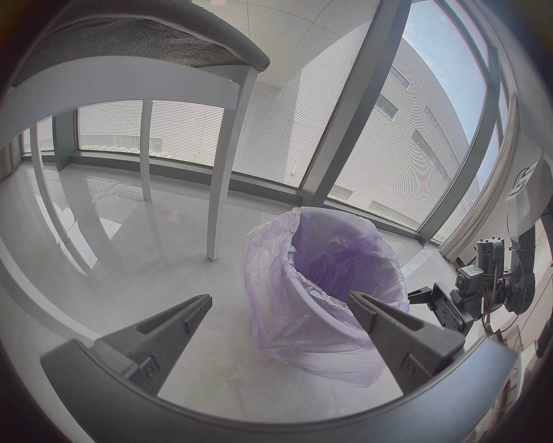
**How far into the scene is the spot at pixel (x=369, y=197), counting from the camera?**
874 mm

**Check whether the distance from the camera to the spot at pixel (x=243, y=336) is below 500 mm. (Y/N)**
Y

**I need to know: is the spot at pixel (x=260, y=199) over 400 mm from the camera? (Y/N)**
Y

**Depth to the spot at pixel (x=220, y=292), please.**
313 mm

